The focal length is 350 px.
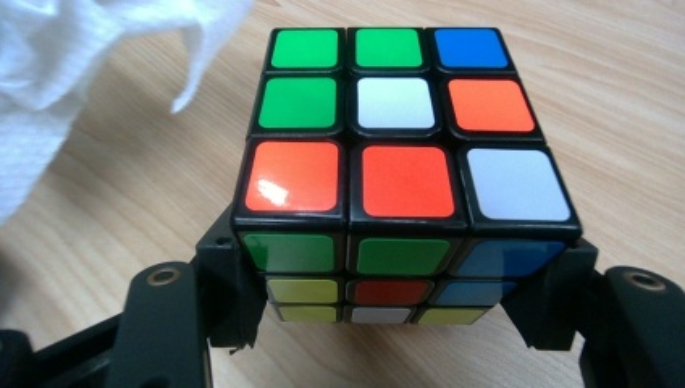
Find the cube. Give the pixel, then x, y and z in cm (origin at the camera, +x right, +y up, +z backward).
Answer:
[399,162], at (0.9, 0.5, -5.4)

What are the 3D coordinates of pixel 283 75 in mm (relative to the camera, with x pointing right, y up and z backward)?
(-11, 22, -65)

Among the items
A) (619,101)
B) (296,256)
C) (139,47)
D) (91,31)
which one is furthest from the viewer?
(139,47)

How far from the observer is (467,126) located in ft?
0.189

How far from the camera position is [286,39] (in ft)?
0.233

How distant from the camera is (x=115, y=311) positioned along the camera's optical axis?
12.8 centimetres

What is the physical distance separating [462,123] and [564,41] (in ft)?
0.716

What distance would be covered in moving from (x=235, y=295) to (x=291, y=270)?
12mm

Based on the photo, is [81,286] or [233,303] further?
[81,286]

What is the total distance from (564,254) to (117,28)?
4.76 inches

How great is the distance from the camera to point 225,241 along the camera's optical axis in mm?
62

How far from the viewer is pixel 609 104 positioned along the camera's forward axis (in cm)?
18.8

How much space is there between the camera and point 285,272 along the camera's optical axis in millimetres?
62

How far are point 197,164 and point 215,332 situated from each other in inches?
4.58

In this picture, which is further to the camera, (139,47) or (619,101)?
(139,47)

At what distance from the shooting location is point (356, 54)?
0.068 m

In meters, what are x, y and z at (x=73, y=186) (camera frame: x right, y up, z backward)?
(-0.123, 0.003, -0.159)

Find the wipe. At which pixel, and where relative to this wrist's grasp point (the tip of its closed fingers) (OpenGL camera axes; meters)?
(73, 57), offset (-0.084, 0.045, 0.015)

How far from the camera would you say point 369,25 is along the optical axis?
0.230 metres
